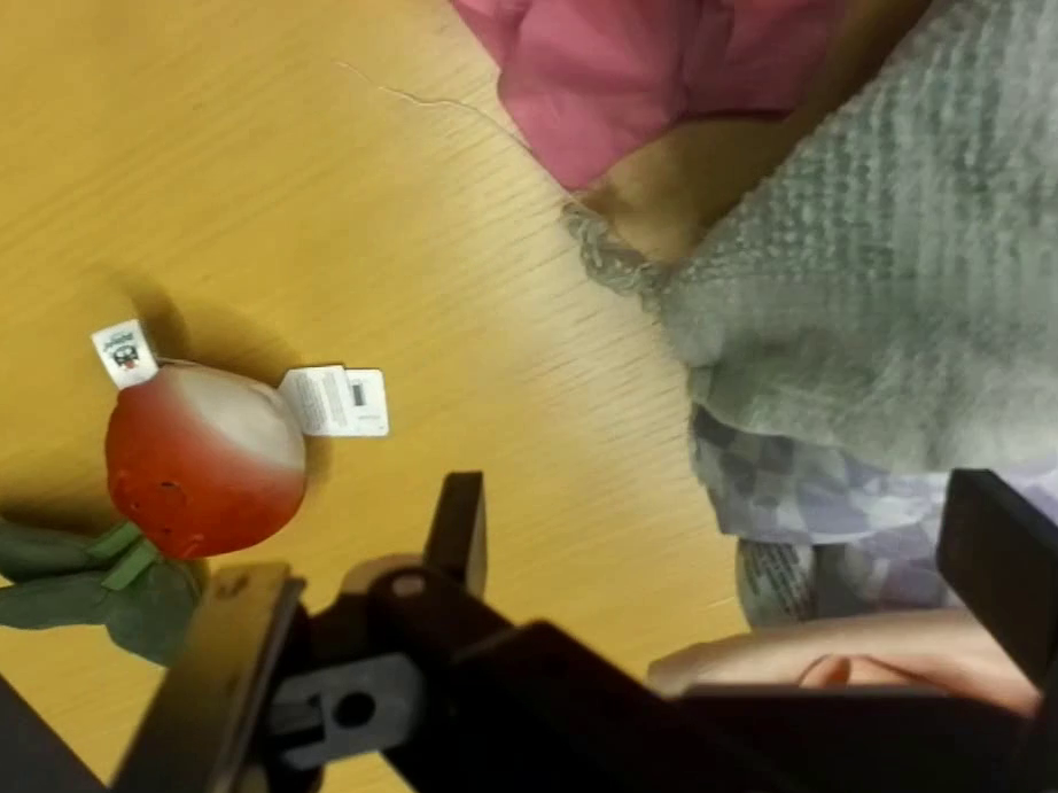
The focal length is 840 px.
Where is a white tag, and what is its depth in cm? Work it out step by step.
Position in the image: (123, 346)
Edge pixels: (112, 326), (140, 383)
Size in pixels = √((140 − 112)² + (383 − 326)²) = 64 px
Real size ≈ 2.5 cm
Distance = focal length × real size ÷ size in pixels = 840 × 2.5 ÷ 64 = 32.8 cm
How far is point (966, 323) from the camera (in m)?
0.174
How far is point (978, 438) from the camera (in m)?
0.176
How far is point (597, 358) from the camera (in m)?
0.365
